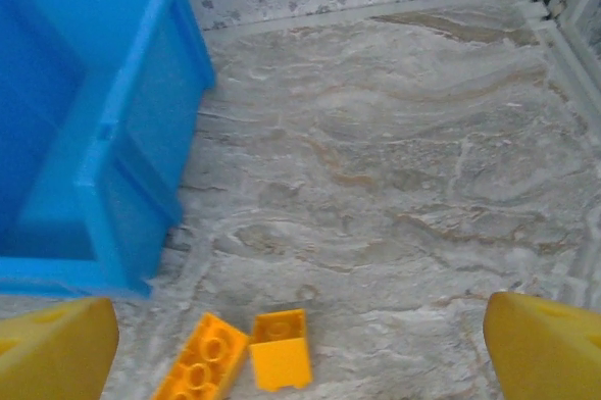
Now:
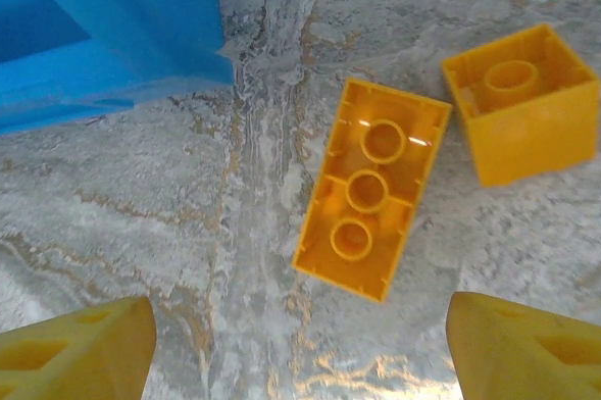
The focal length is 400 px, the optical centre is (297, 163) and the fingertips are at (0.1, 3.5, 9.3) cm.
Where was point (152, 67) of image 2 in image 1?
[114, 279]
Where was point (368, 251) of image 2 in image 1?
out of view
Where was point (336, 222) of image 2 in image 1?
[174, 393]
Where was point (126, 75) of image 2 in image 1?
[99, 280]
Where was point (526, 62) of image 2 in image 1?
[287, 324]
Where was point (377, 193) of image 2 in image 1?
[201, 379]
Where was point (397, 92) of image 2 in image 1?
[227, 324]
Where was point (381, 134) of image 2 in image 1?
[213, 345]
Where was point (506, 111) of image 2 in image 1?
[266, 343]
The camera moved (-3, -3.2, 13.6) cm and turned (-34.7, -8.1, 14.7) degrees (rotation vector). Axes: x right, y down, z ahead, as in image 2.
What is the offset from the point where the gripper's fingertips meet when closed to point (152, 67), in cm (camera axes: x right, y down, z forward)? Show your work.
Same point in image 1: (114, 279)
Lens distortion: small
Corrected for the turn = (114, 279) rotated by (34.7, 8.1, -14.7) degrees = (184, 66)
Parallax in x = 184 - 152 = 32 px
Pixels from centre = 184 - 297 = -113 px
Depth = (focal length * move right - pixels from centre * move ahead) / parallax = (400 * (-3) - (-113) * 13.6) / 32 = (-1200 - (-1536.8)) / 32 = 336.8 / 32 = 10.5 cm
Right of the camera = (x - centre x) * depth / focal length = (152 - 297) * 10.5 / 400 = -3.8 cm
Down from the camera = (y - centre y) * depth / focal length = (67 - 163) * 10.5 / 400 = -2.5 cm
Offset = (right, down, depth) - fingertips = (-3.8, -2.5, 10.5) - (0.1, 3.5, 9.3) = (-3.9, -6.0, 1.2) cm
Between the fingers? no
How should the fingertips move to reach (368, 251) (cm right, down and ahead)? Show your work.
Same point in image 1: out of view, so can't triangulate
Estimated depth: about 12.5 cm
Right of the camera = (x - centre x) * depth / focal length = (368 - 297) * 12.5 / 400 = 2.2 cm
Down from the camera = (y - centre y) * depth / focal length = (251 - 163) * 12.5 / 400 = 2.8 cm
Offset = (right, down, depth) - fingertips = (2.2, 2.8, 12.5) - (0.1, 3.5, 9.3) = (2.1, -0.7, 3.2) cm
Between the fingers? no
